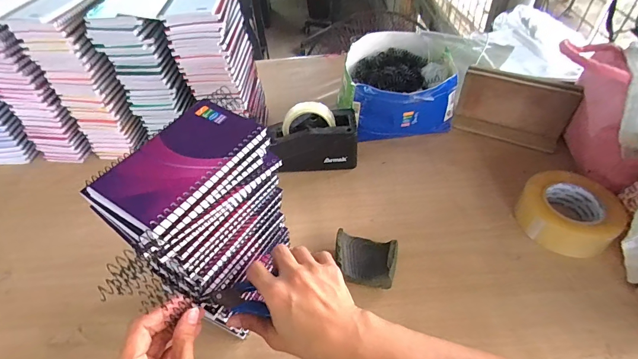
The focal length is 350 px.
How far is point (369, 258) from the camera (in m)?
0.494
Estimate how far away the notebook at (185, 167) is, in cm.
29.5
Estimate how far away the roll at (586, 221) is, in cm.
52.8
